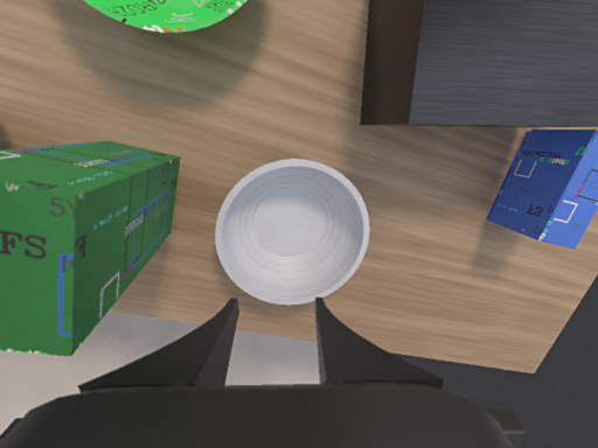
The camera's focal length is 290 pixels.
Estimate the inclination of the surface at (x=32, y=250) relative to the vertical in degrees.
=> 90
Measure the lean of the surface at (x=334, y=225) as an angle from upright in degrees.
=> 55
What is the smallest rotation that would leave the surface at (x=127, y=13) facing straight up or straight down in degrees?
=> 64
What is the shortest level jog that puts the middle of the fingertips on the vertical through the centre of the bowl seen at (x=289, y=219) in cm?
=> 2
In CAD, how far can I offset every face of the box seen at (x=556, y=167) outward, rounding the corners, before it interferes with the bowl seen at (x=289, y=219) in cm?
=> 10
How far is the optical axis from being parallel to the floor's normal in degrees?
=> 20
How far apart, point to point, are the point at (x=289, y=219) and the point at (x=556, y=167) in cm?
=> 15
